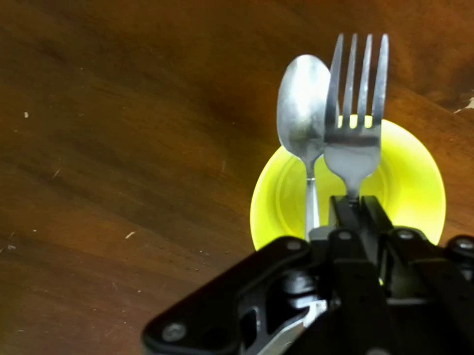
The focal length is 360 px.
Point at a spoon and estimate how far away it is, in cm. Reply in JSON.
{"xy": [303, 88], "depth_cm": 18.0}
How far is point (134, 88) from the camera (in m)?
0.23
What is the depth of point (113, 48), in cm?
22.7
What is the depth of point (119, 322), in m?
0.26
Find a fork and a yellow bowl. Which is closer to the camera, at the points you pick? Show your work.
Fork: at (352, 129), depth ~ 17.5 cm
Yellow bowl: at (404, 183), depth ~ 26.2 cm
Compare the depths: 17.5 < 26.2
Answer: fork
